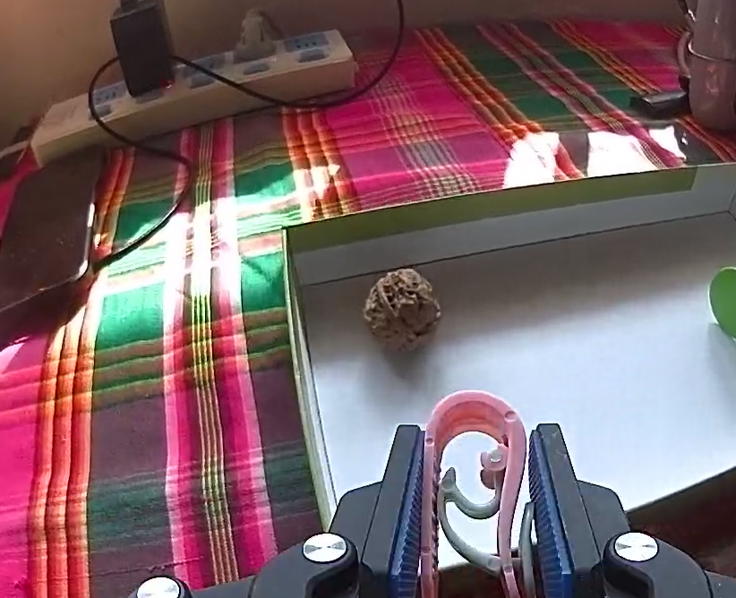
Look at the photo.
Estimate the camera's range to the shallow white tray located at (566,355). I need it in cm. About 20.8 cm.
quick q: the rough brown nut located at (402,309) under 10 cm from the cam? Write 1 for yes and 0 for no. 0
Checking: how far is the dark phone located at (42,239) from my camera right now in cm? About 28.1 cm.
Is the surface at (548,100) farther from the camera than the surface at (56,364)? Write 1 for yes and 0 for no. 1
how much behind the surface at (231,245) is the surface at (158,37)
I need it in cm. About 7.8 cm.
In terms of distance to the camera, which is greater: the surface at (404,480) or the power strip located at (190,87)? The power strip located at (190,87).
